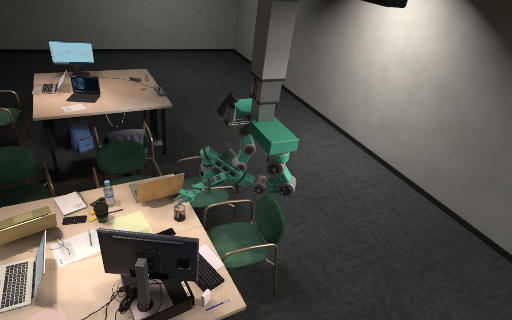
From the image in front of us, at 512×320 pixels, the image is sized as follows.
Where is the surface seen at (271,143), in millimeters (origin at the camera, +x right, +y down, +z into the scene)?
(83, -88, 1767)

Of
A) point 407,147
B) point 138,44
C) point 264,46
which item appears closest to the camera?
point 264,46

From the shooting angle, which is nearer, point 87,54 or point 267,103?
point 267,103

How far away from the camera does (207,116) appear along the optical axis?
5.52 m

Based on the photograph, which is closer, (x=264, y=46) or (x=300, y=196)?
(x=264, y=46)

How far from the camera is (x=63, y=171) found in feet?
12.64

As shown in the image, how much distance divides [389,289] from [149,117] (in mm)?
4115

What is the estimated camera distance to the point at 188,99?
6018 mm

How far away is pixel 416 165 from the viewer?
4.32m

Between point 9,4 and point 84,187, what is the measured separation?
5.38 m

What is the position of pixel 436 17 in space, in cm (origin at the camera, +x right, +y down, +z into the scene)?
(207.2, -163.5, 379.0)

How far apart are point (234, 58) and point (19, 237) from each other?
7.29 metres

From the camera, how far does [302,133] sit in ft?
17.69

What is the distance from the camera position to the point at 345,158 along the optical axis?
191.64 inches

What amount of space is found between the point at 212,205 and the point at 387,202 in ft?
7.97

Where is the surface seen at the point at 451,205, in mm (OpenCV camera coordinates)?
(2340, 545, 3953)

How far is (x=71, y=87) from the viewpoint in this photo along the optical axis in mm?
4077

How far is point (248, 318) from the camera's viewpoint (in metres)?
2.58

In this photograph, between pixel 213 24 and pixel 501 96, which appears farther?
pixel 213 24

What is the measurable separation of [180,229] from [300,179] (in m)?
2.28

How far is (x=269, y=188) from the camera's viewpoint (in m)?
2.00

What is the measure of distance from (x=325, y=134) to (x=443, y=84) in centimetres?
197.9

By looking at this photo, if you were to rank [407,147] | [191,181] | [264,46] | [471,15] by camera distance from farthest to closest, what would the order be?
[407,147] > [471,15] > [191,181] > [264,46]
